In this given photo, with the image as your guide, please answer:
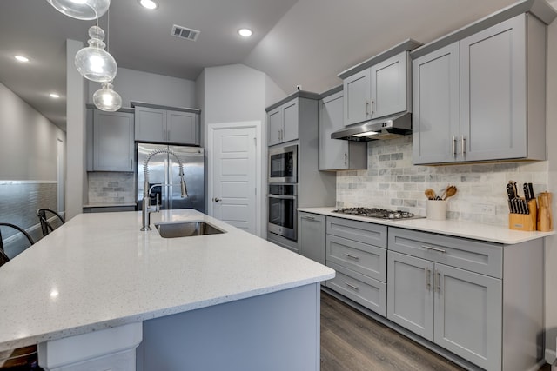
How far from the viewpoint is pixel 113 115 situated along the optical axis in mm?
4090

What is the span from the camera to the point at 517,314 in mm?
1677

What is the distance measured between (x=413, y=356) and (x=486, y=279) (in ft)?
2.48

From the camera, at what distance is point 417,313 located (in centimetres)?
206

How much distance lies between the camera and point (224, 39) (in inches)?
141

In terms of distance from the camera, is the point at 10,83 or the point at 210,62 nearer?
the point at 210,62

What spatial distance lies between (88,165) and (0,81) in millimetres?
2891

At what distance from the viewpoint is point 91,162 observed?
4.02 meters

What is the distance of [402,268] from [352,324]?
2.24ft

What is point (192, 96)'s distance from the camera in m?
4.95

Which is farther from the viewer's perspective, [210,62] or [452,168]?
[210,62]

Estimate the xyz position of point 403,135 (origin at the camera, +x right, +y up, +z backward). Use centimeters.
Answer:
(124, 49, -277)

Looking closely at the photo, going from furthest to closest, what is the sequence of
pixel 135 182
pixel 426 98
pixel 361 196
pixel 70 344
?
pixel 135 182, pixel 361 196, pixel 426 98, pixel 70 344

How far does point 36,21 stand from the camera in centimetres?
316

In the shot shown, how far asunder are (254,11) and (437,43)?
1881 mm

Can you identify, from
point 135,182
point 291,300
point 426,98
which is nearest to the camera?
point 291,300

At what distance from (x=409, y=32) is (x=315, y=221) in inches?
80.6

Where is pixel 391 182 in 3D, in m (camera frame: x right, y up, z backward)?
(1.21, 0.03, -3.00)

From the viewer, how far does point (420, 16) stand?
7.64ft

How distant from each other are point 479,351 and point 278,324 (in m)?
1.52

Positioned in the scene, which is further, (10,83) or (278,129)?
(10,83)

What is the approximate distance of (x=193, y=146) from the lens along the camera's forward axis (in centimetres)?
455

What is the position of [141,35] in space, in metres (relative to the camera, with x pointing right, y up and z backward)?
(-1.70, 1.86, -3.46)
